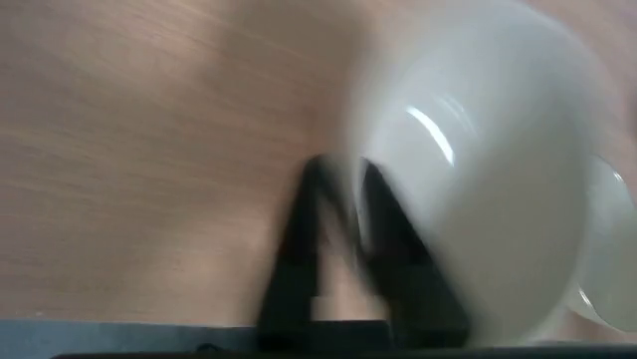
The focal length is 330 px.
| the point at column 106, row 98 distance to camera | 6.0 in. |
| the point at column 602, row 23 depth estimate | 14.1 in. |
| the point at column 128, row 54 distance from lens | 6.3 in. |
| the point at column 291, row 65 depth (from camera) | 7.6 in. |
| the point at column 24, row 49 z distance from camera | 5.5 in. |
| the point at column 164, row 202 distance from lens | 6.1 in. |
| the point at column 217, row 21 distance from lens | 7.1 in. |
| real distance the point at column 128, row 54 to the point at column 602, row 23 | 18.5 in. |
